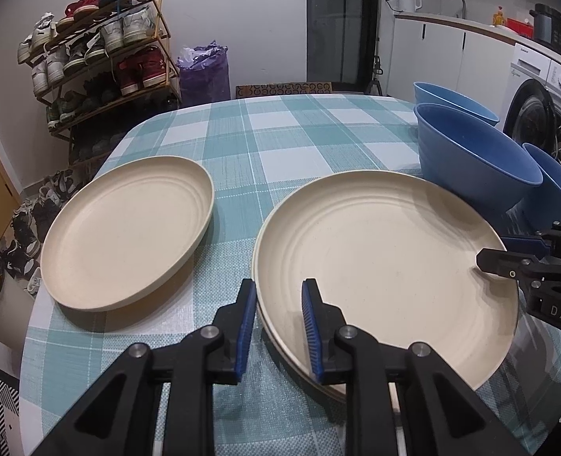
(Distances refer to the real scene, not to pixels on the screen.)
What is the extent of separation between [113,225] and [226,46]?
959mm

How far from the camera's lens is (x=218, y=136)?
0.339m

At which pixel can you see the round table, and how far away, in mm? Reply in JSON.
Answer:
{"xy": [281, 135], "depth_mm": 335}

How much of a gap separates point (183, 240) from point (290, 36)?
1.164m

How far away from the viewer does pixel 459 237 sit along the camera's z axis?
0.172 metres

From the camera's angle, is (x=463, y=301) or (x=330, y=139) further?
(x=330, y=139)

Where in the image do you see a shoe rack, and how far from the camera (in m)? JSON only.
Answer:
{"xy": [100, 64], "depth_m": 0.653}

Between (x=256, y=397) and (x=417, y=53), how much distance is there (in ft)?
6.641

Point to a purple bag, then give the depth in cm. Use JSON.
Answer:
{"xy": [202, 72], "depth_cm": 68.0}

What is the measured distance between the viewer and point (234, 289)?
16.5cm

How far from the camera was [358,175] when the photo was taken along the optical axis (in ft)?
0.680

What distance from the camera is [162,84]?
2.427 feet

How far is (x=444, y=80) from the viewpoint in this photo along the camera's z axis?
1.075 m

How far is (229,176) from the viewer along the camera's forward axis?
26.2 cm

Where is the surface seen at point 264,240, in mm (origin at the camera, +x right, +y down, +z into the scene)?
(-10, 8, 159)

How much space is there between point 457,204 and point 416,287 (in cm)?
9.0

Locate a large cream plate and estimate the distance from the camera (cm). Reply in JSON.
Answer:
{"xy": [387, 265], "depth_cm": 17.0}

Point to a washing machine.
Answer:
(545, 99)

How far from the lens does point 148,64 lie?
2.177 ft

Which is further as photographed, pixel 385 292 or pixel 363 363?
pixel 385 292

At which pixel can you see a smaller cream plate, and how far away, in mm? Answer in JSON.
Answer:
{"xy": [128, 229], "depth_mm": 201}

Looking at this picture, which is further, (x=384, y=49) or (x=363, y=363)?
(x=384, y=49)

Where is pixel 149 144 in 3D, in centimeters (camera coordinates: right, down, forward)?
(-21.8, -13.7, 34.2)
